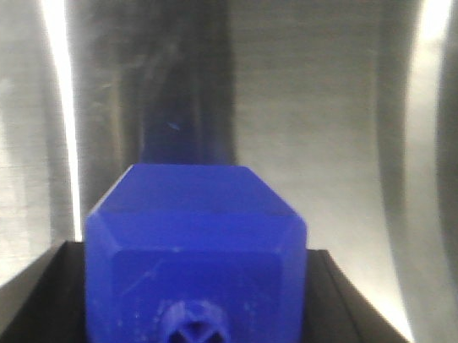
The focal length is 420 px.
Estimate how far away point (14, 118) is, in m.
0.160
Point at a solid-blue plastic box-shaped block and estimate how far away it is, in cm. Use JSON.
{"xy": [196, 253], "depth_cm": 7.4}
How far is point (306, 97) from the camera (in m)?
0.166
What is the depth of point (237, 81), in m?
0.163
